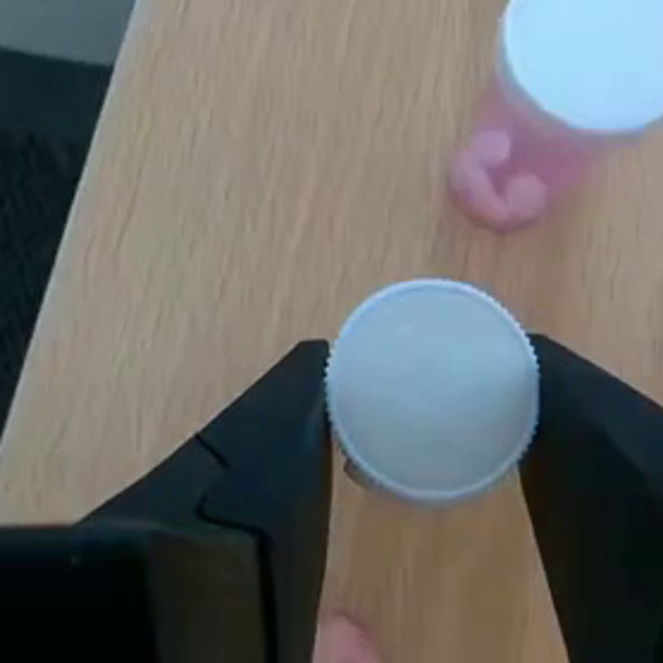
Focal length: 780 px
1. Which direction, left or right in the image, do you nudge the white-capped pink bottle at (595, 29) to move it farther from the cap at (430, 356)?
right
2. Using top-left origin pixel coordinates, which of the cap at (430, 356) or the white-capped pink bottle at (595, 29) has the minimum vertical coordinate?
the white-capped pink bottle
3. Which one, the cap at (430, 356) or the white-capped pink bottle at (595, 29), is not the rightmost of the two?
the cap
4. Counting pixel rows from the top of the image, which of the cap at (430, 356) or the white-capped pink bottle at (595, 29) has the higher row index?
the cap
